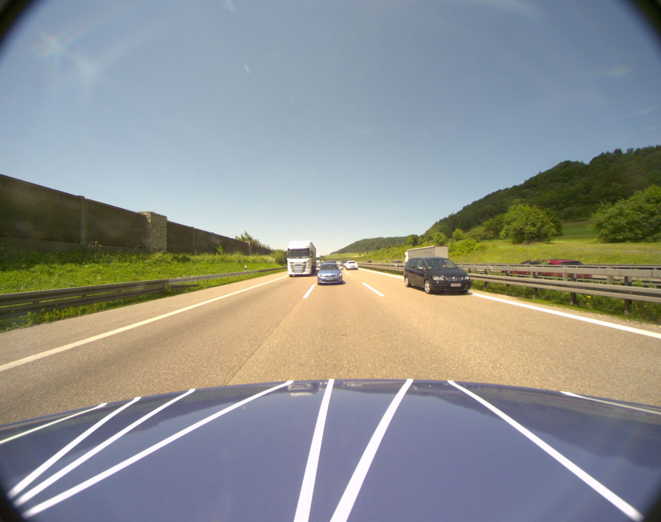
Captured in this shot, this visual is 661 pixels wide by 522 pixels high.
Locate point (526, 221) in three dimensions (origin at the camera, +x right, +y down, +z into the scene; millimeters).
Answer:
(49882, -10904, 59479)

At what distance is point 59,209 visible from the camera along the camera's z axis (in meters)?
12.7

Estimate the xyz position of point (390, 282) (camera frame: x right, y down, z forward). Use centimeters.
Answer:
(427, 135, 1698)

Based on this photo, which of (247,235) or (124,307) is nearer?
(124,307)

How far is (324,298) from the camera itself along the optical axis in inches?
414

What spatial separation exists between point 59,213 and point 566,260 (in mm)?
46891

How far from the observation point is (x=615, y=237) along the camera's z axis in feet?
146

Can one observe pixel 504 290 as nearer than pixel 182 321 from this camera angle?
No

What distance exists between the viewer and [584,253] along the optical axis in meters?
28.8

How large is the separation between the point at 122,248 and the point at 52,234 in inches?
175

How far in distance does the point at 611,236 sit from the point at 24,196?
81459 mm

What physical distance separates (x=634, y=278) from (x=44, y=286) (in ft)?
64.4

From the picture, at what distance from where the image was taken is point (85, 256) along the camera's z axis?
1319 cm

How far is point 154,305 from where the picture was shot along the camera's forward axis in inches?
397

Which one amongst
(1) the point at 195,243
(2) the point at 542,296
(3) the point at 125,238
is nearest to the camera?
(2) the point at 542,296

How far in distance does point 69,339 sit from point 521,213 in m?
82.4

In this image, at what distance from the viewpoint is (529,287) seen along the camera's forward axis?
8.27m

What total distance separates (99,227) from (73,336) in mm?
13279

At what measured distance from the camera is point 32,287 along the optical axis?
30.3 ft

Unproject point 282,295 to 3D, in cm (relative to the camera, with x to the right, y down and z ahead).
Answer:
(-256, 163, 1207)

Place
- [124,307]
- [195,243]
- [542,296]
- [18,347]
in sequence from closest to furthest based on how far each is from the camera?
[18,347] < [542,296] < [124,307] < [195,243]

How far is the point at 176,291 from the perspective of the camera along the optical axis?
41.7 feet

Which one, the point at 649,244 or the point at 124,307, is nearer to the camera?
the point at 124,307
